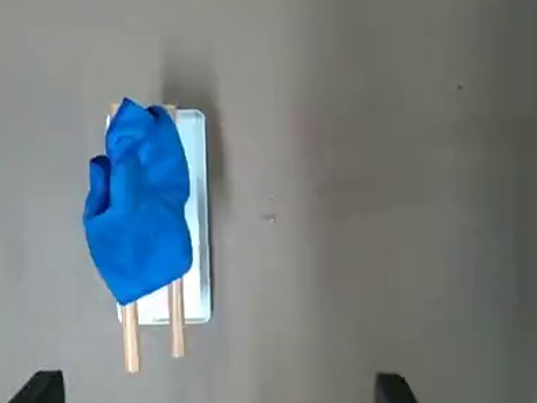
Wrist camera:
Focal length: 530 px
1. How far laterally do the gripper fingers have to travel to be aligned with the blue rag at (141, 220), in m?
Left 0.085 m
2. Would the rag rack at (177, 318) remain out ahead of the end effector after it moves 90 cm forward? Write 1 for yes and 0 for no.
0
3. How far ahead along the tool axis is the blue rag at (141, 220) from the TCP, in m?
Roughly 0.273 m
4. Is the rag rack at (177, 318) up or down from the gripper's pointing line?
Down
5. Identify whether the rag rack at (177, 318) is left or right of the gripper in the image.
Left
